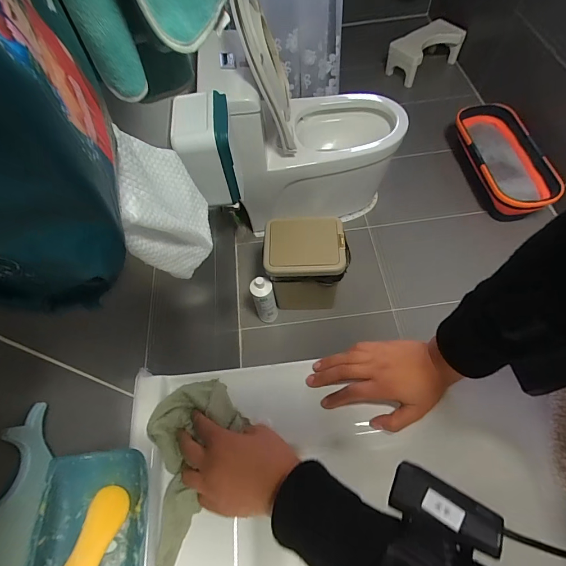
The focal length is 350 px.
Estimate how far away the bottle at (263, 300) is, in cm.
122.2
